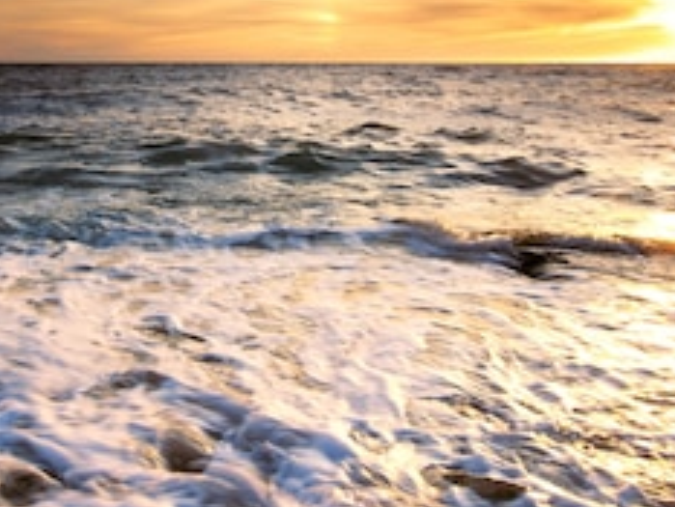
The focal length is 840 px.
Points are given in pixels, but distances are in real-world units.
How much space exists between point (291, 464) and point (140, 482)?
748 mm

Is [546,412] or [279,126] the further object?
[279,126]

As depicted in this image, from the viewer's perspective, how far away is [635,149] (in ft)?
71.2

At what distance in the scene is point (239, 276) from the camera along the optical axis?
7897mm

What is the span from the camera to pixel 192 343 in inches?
232

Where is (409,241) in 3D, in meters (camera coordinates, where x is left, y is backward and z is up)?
(-0.76, -9.83, 0.16)

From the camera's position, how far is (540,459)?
458 cm

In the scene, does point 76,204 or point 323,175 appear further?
point 323,175

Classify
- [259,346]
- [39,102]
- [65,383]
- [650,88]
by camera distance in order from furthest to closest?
[650,88] > [39,102] > [259,346] > [65,383]

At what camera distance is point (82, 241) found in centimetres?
905

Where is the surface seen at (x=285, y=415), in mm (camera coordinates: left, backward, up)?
(315, -4747, -881)

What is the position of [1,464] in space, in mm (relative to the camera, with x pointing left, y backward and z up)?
(1595, -3858, -1004)

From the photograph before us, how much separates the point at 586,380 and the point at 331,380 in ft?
5.36

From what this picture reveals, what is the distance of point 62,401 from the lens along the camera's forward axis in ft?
15.4

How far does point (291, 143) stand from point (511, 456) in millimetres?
15663

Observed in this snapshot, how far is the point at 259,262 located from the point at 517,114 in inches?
1030

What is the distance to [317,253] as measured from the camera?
9065mm

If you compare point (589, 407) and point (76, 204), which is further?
point (76, 204)

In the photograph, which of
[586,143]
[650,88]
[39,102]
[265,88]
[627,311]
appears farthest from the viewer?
[650,88]

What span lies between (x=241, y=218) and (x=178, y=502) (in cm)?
714

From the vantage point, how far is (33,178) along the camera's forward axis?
1348 centimetres

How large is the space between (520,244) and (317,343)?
174 inches

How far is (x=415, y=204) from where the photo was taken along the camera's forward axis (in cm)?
1233
